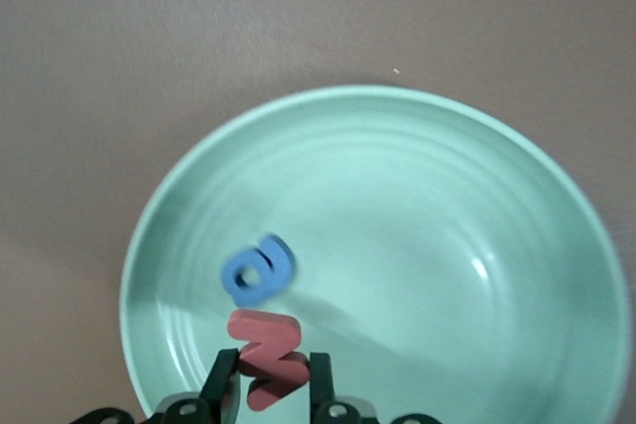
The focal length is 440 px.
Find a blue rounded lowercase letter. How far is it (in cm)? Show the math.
Position in the image: (259, 267)
Endpoints: (226, 291), (292, 252)
Size in pixels = √((292 − 226)² + (291 − 252)²) = 77 px
Actual size ≈ 3.4 cm
Distance = focal length × actual size / size in pixels = 440 × 3.4 / 77 = 19.4 cm
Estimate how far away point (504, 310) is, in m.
0.18
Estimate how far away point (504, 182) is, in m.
0.17
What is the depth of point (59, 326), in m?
0.22
